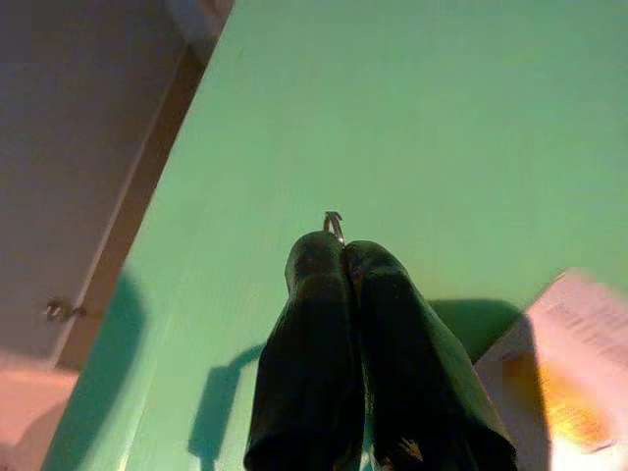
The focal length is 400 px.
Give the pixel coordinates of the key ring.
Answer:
(335,223)

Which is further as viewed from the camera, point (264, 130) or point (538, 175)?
point (264, 130)

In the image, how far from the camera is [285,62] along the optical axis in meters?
0.27

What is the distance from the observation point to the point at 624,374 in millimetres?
133

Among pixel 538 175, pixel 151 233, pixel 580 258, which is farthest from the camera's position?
pixel 151 233

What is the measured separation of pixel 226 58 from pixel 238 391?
0.23 meters

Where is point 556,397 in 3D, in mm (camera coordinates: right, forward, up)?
(83, 134, -56)

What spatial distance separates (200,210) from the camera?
0.21 meters

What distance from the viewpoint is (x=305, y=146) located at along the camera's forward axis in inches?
8.78

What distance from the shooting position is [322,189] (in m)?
0.20

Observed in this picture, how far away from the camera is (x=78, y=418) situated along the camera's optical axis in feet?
0.56

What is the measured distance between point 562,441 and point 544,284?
2.18 inches

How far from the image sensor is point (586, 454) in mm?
124

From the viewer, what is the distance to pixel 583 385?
0.13 meters

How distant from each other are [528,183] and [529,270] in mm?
45

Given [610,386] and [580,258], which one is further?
[580,258]

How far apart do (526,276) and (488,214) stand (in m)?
0.03

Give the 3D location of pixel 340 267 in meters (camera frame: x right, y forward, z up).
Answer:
(0.006, 0.085, -0.007)
